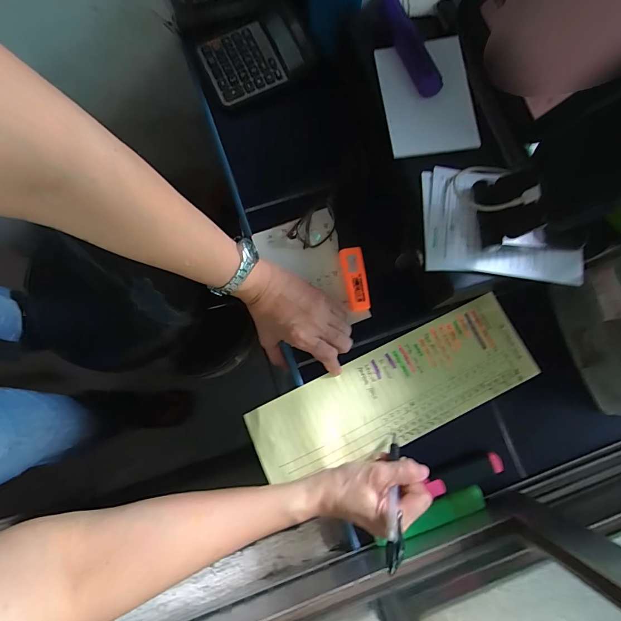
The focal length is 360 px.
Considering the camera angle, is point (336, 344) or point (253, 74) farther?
point (253, 74)

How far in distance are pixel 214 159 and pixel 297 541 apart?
0.673 m

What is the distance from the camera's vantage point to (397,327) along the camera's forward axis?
42.1 centimetres

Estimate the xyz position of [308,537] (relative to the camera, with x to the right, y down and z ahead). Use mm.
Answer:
(-2, 254, 400)

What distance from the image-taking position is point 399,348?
41.6 centimetres

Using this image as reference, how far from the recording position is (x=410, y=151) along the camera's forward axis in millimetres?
359

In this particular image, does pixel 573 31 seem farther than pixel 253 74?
No

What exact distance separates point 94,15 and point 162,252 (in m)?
0.414

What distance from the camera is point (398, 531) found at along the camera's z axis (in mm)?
300

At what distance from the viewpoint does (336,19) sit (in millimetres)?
423

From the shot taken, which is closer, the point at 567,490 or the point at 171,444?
the point at 567,490

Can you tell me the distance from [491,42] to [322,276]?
29.4 cm

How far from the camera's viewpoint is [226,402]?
45.08 inches

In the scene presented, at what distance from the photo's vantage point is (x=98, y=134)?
0.200m

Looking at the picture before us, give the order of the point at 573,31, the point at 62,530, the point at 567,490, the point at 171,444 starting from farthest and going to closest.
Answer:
1. the point at 171,444
2. the point at 567,490
3. the point at 573,31
4. the point at 62,530

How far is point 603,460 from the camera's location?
41.4 cm

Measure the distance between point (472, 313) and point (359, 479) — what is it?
23.1 cm

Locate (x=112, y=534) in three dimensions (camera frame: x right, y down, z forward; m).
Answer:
(-0.161, 0.182, 0.290)

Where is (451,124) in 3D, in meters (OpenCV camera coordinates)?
(0.139, -0.184, 0.352)

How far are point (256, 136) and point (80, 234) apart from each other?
301 mm

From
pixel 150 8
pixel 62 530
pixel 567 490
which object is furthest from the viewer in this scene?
pixel 150 8

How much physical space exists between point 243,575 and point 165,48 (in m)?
0.699

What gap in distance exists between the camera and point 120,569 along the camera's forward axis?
0.279 metres
